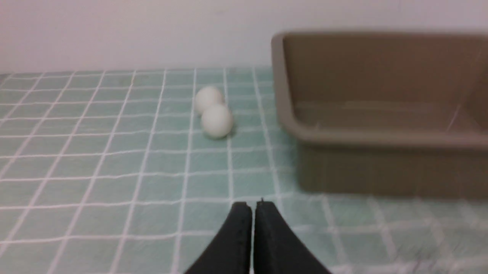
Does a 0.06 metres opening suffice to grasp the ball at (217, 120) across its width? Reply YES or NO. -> YES
